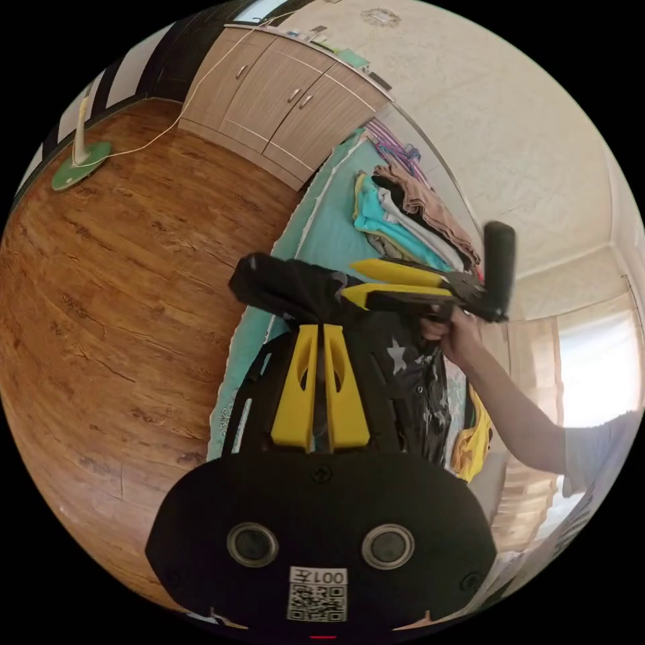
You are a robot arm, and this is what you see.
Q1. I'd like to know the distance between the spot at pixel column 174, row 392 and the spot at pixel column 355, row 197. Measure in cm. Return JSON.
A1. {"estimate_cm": 88.2}

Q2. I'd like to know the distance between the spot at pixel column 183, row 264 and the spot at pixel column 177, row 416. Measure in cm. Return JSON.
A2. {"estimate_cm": 60.2}

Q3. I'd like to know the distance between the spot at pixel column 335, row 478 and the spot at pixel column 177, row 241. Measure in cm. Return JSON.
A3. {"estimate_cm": 97.2}

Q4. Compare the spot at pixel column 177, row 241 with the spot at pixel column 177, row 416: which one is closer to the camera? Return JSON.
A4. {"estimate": "spot at pixel column 177, row 416"}

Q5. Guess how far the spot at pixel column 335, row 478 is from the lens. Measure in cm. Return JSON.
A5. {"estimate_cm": 4.5}

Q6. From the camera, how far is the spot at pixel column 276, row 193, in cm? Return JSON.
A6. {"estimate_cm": 102.9}

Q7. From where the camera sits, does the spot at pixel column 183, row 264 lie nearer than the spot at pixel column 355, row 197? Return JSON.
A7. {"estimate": false}

